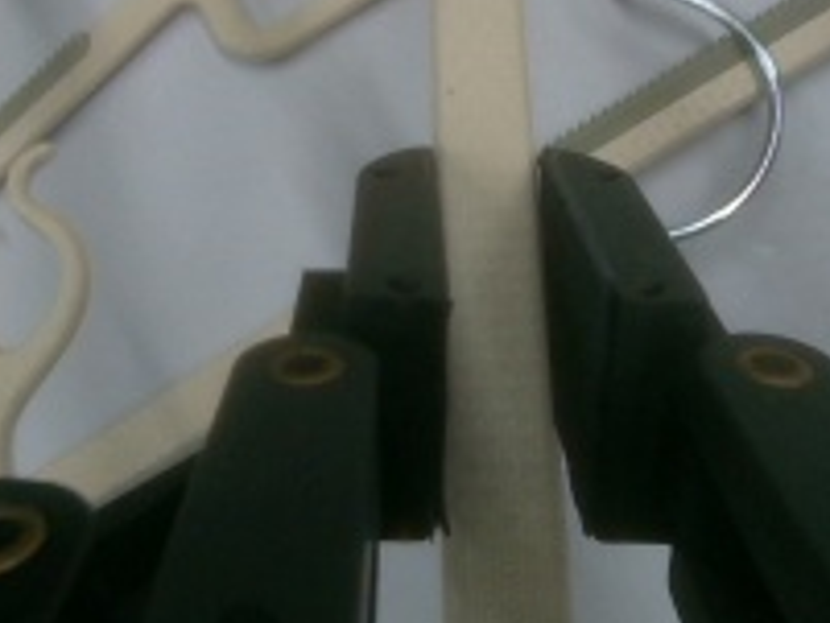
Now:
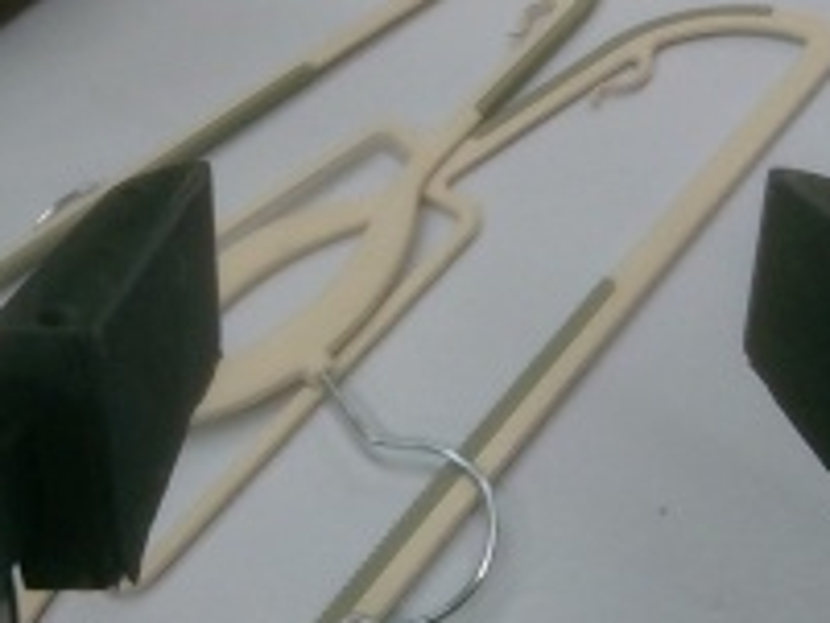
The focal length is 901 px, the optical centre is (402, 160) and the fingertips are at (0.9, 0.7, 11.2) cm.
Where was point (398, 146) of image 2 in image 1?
out of view
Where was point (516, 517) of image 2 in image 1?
[801, 144]
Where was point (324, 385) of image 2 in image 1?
out of view
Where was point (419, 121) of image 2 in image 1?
out of view
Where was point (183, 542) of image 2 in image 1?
[329, 21]
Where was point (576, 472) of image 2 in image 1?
out of view
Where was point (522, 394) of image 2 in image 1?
out of view
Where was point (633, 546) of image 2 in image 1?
out of view
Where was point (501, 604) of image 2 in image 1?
[739, 243]
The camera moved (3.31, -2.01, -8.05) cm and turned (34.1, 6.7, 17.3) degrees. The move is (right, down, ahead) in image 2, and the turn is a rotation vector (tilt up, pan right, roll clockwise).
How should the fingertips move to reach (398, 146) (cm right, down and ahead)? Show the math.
Same point in image 1: out of view, so can't triangulate
Estimated depth: about 32.8 cm
Right of the camera = (x - centre x) * depth / focal length = (398 - 402) * 32.8 / 901 = -0.1 cm
Down from the camera = (y - centre y) * depth / focal length = (146 - 160) * 32.8 / 901 = -0.5 cm
From the fingertips = (right, down, depth) - fingertips = (-0.1, -0.5, 32.8) - (0.9, 0.7, 11.2) = (-1.0, -1.2, 21.6) cm
Would the fingertips close on that exact spot? no
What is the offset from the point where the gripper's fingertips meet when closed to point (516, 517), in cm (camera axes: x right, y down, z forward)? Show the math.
Same point in image 1: (801, 144)
Lens distortion: small
Corrected for the turn = (801, 144) rotated by (-34.1, -6.7, -17.3) degrees = (788, 596)
Parallax in x = 788 - 516 = 272 px
Pixels from centre = 788 - 402 = 386 px
Depth = (focal length * move right - pixels from centre * move ahead) / parallax = (901 * 3.31 - 386 * (-8.05)) / 272 = (2982.31 - (-3107.3)) / 272 = 6089.61 / 272 = 22.4 cm
Right of the camera = (x - centre x) * depth / focal length = (516 - 402) * 22.4 / 901 = 2.8 cm
Down from the camera = (y - centre y) * depth / focal length = (517 - 160) * 22.4 / 901 = 8.9 cm
From the fingertips = (right, down, depth) - fingertips = (2.8, 8.9, 22.4) - (0.9, 0.7, 11.2) = (1.9, 8.2, 11.2) cm
Would the fingertips close on that exact spot? no
